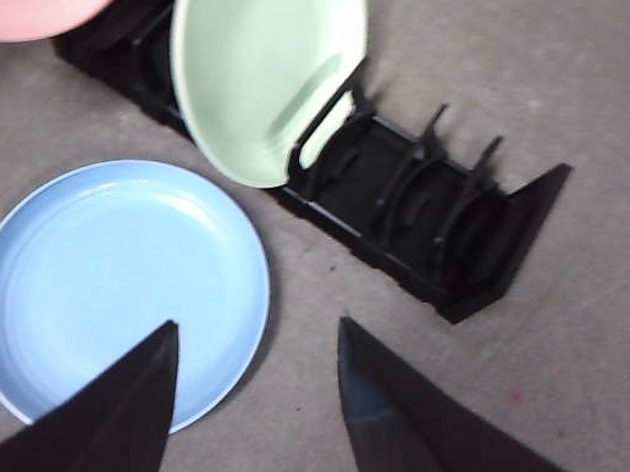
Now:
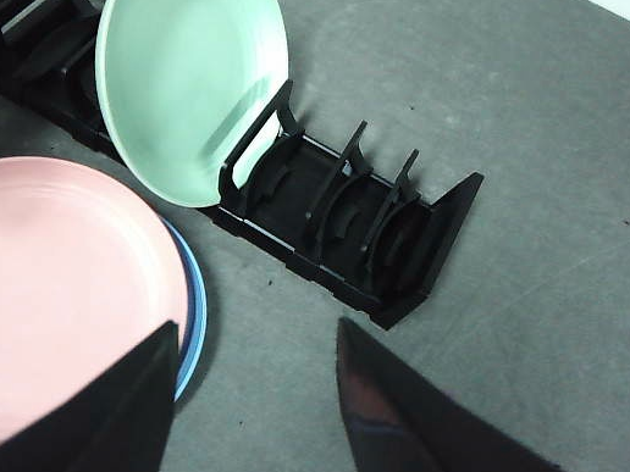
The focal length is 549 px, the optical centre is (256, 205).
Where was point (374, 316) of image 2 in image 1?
[441, 309]
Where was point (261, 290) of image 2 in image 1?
[323, 276]
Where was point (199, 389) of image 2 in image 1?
[258, 372]
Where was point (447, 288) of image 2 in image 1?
[520, 284]
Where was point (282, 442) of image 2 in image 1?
[340, 430]
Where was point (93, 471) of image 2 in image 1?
on the gripper
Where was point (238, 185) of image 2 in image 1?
[305, 166]
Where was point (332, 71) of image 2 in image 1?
[408, 47]
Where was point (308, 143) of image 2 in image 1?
[378, 124]
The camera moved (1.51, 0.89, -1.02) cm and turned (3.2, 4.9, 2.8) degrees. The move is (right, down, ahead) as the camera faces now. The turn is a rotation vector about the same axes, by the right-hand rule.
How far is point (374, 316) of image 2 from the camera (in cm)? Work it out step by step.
Match in image 1: (441, 309)
Lens distortion: small
Without the rotation = (441, 309) rotated by (-3.2, -4.9, -2.8) degrees = (397, 330)
Disparity in x = 397 − 374 = 23 px
Pixels from centre = 397 − 256 = 141 px
Depth = (focal length × move right − pixels from centre × move ahead) / disparity = (549 × 1.51 − 141 × (-1.02)) / 23 = (828.99 − (-143.82)) / 23 = 972.81 / 23 = 42.3 cm
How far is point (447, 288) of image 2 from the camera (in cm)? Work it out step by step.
Match in image 1: (520, 284)
Lens distortion: small
Without the rotation = (520, 284) rotated by (-3.2, -4.9, -2.8) degrees = (470, 301)
Disparity in x = 470 − 447 = 23 px
Pixels from centre = 470 − 256 = 214 px
Depth = (focal length × move right − pixels from centre × move ahead) / disparity = (549 × 1.51 − 214 × (-1.02)) / 23 = (828.99 − (-218.28)) / 23 = 1047.27 / 23 = 45.5 cm
